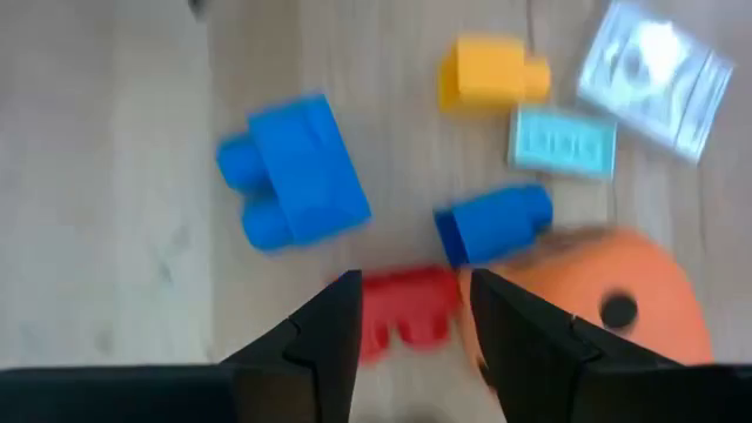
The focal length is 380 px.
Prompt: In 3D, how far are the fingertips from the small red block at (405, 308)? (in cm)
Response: 8.0 cm

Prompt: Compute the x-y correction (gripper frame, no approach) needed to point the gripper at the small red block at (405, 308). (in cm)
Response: 0.3 cm to the right, 5.0 cm down

